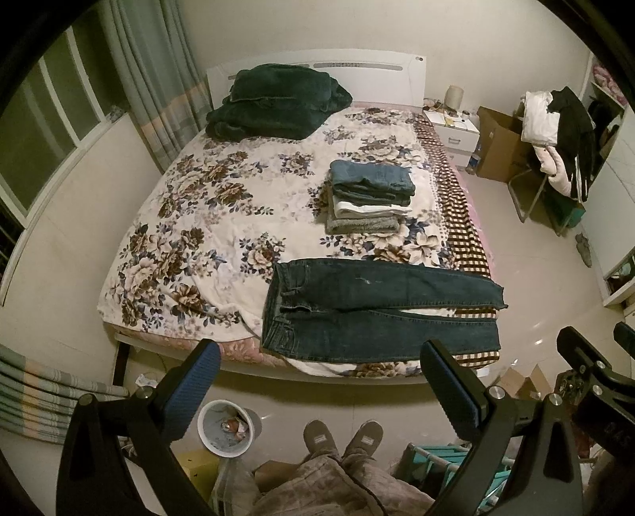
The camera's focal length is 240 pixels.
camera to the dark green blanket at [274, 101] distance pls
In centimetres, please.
120.6 cm

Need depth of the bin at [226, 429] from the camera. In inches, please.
33.6 in

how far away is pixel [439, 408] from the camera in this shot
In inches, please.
35.6 in

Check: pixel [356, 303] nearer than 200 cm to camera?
yes

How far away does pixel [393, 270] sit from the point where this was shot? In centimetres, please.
76.5 cm

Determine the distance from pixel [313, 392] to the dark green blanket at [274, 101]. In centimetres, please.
161.7 cm

